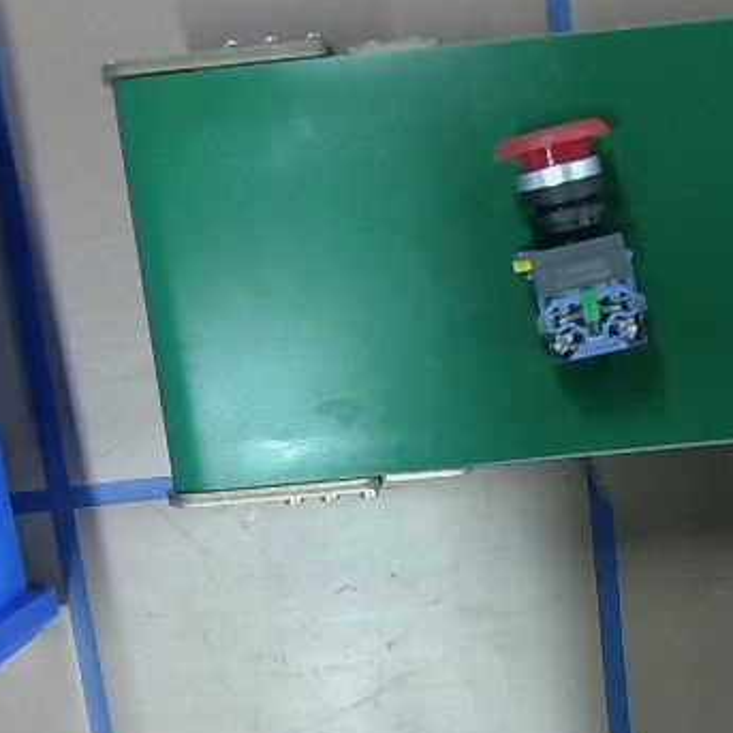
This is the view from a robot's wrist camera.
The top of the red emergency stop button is 8.1 centimetres above the work surface.
